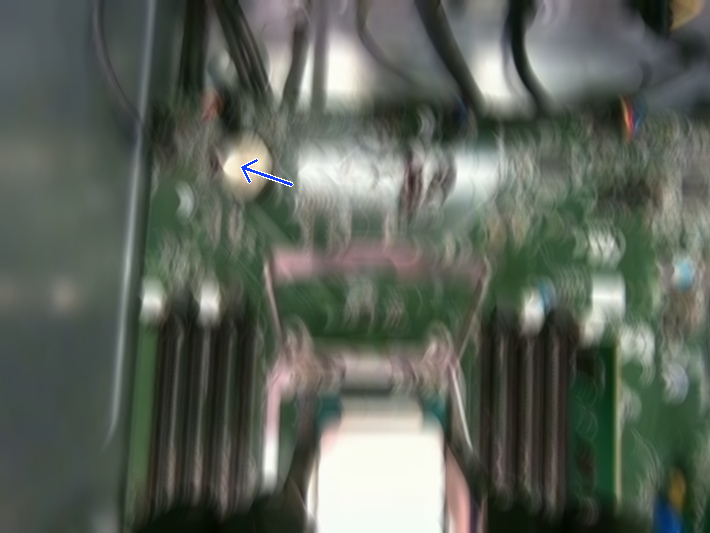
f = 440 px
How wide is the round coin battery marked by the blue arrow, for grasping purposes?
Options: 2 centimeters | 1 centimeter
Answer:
2 centimeters
